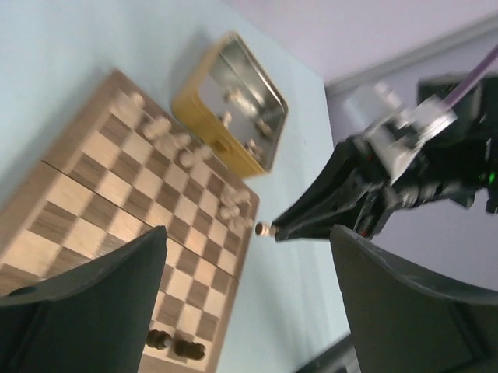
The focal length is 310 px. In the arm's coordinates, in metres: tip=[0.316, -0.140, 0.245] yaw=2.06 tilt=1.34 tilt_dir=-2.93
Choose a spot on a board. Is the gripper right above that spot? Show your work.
Board: at (104, 186)
Where the gripper would land: (72, 259)
Offset right in the image ≈ 0.011 m
Offset up in the image ≈ 0.074 m
Image right, in the arm's axes = (cos(yaw), sin(yaw)) = (cos(2.06), sin(2.06)) = (-0.470, 0.883)
Image up, in the arm's axes = (-sin(yaw), cos(yaw)) = (-0.883, -0.470)
Move = offset right × image right + offset up × image up = 0.011 × (-0.470, 0.883) + 0.074 × (-0.883, -0.470) = (-0.071, -0.025) m
Goal = tip + move = (0.316, -0.140) + (-0.071, -0.025) = (0.245, -0.165) m
Length of the move = √((-0.071)² + (-0.025)²) = 0.075 m
Lined up (within 0.02 m)? 0.075 ≥ 0.02, so no
